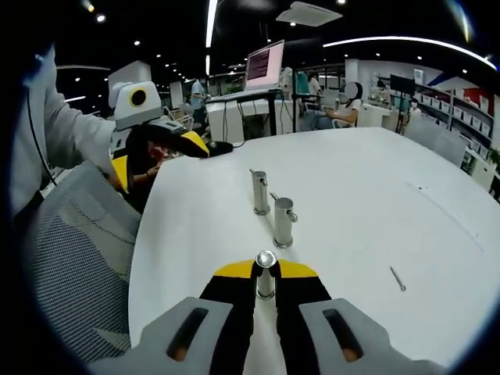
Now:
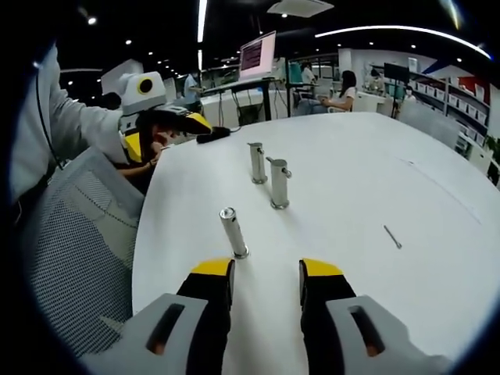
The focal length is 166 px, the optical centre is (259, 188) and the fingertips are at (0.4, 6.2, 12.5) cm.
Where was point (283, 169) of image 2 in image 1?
[288, 211]
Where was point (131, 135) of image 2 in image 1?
[118, 158]
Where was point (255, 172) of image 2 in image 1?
[257, 202]
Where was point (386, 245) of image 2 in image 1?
[390, 286]
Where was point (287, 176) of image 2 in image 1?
[293, 220]
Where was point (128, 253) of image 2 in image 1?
[125, 268]
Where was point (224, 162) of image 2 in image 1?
[225, 184]
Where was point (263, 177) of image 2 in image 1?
[266, 208]
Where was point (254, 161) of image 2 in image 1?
[256, 191]
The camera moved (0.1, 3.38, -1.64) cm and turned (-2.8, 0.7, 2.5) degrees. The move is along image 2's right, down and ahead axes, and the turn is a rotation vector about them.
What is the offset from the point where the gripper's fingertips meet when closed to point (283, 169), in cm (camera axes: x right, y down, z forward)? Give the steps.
Match in image 1: (288, 211)
Lens distortion: small
Without the rotation = (288, 211) rotated by (2.8, -0.7, -2.5) degrees = (287, 202)
Parallax in y = 202 - 169 = 33 px
Pixels from centre = 202 - 188 = 14 px
Depth = (focal length * move down - pixels from centre * move ahead) / parallax = (166 * 3.38 - 14 * (-1.64)) / 33 = (561.08 - (-22.96)) / 33 = 584.04 / 33 = 17.7 cm
Right of the camera = (x - centre x) * depth / focal length = (283 - 259) * 17.7 / 166 = 2.6 cm
Down from the camera = (y - centre y) * depth / focal length = (169 - 188) * 17.7 / 166 = -2.0 cm
From the fingertips = (right, down, depth) - fingertips = (2.6, -2.0, 17.7) - (0.4, 6.2, 12.5) = (2.2, -8.2, 5.2) cm
Is that point where the fingertips would close? no
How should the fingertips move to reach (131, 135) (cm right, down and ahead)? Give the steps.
Match in image 1: (118, 158)
Lens distortion: too large to triangulate
Estimated depth: about 14.7 cm
Right of the camera: about -15.4 cm
Down from the camera: about -6.4 cm
From the fingertips = (right, down, depth) - fingertips = (-15.4, -6.4, 14.7) - (0.4, 6.2, 12.5) = (-15.8, -12.6, 2.2) cm
Is that point where the fingertips would close? no
